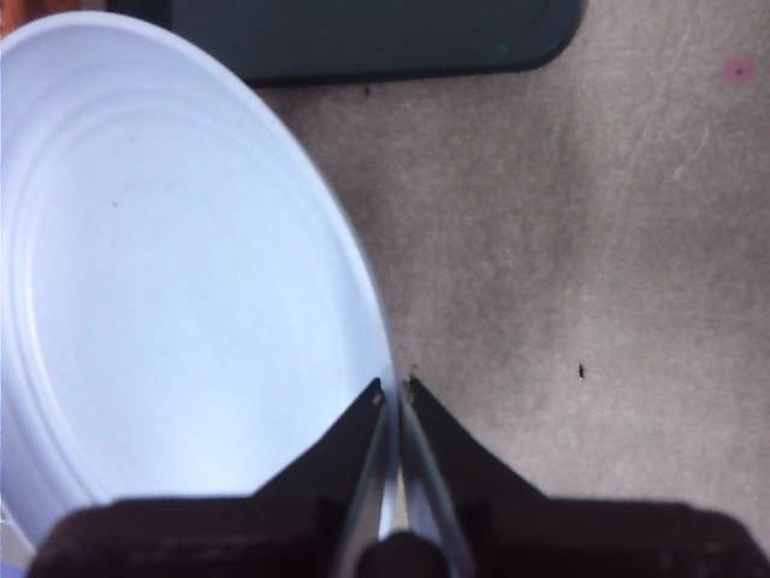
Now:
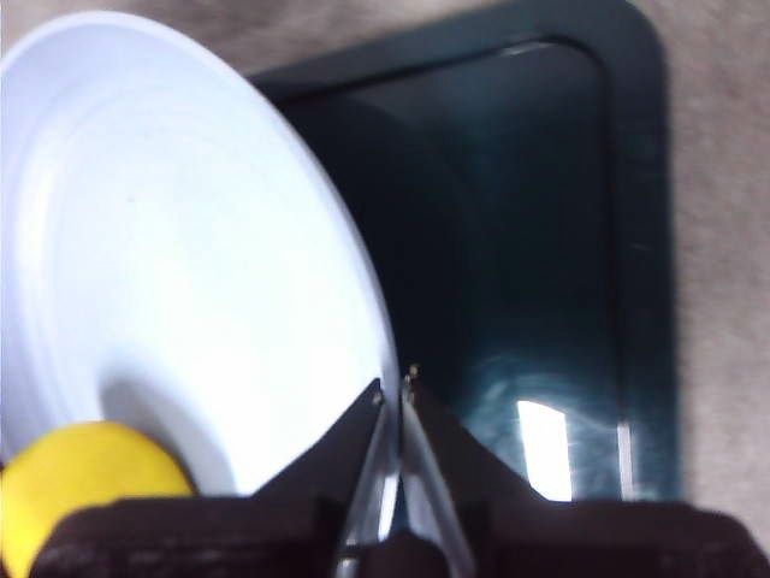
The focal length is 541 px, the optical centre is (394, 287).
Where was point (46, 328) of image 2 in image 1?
out of view
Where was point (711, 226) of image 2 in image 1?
out of view
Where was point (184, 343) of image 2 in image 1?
out of view
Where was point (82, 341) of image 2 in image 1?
out of view
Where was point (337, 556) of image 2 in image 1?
on the gripper
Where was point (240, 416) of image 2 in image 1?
out of view
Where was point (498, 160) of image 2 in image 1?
out of view
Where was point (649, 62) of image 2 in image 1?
out of view
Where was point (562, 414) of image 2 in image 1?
out of view
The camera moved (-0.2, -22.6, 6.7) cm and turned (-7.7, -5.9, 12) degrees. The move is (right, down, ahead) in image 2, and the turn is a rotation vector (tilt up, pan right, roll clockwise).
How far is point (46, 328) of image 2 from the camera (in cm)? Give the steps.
Match in image 1: out of view, so can't triangulate
Depth: about 21.0 cm
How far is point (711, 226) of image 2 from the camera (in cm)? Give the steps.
Match in image 1: out of view, so can't triangulate
Depth: about 13.0 cm
